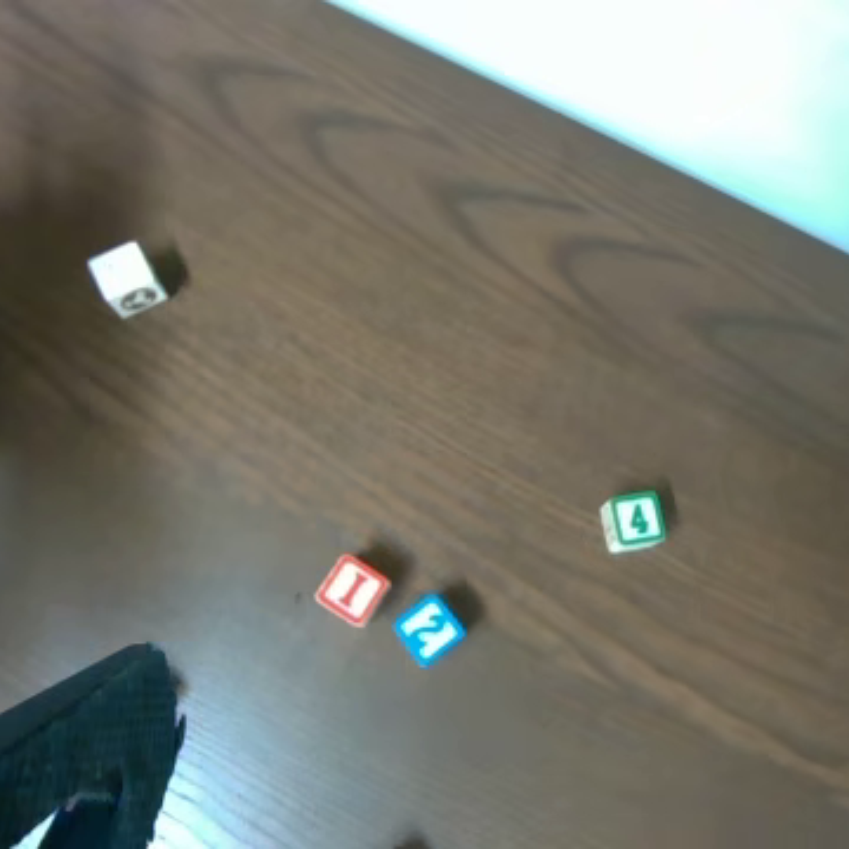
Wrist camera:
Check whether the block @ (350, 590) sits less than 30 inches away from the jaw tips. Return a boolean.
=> true
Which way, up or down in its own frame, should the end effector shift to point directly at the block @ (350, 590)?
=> down
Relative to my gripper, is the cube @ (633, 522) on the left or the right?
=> right
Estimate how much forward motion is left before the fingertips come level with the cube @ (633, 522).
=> approx. 12.5 inches
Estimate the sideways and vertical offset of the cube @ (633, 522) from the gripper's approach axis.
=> right by 2.2 inches and down by 6.8 inches
